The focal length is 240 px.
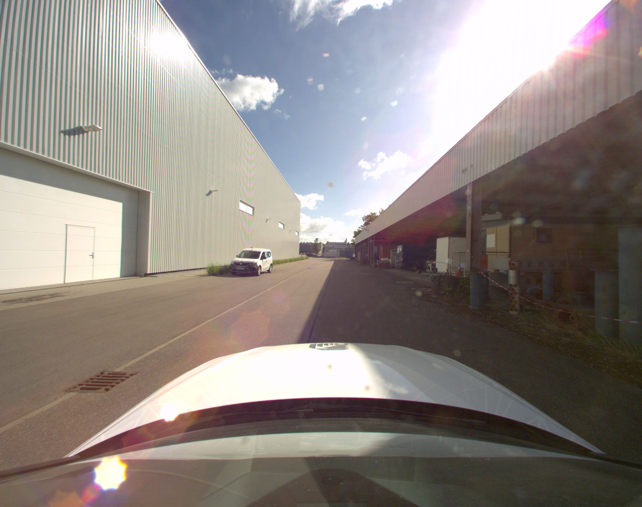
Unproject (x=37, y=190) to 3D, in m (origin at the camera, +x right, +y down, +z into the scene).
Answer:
(-10.05, -2.13, 8.38)

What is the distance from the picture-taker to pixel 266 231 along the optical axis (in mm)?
33304

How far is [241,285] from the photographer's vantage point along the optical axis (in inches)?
448

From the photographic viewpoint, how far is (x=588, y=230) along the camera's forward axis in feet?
29.0

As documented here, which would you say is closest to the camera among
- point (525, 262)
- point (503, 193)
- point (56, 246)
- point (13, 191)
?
point (525, 262)

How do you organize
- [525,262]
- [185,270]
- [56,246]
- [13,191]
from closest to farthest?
1. [525,262]
2. [13,191]
3. [56,246]
4. [185,270]

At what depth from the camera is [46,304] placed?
6.23 m

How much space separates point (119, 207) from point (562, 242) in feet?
62.1

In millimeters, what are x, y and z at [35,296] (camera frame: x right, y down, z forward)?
(-8469, 1293, 7024)

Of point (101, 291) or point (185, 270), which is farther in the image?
point (185, 270)

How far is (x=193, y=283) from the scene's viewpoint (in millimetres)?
11153

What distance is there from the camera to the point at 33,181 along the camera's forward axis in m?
8.29

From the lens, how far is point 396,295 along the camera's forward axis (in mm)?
8702

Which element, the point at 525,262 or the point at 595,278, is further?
the point at 525,262

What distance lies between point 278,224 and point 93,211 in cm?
2929

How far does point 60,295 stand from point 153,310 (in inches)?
147

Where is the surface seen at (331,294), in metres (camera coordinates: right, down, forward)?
(0.23, 1.58, 9.05)

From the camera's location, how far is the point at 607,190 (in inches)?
463

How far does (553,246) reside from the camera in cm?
891

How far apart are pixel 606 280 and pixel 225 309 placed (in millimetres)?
8412

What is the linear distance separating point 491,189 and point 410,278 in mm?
6773

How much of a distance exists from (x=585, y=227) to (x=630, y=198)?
782cm

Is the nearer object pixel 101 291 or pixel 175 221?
pixel 101 291
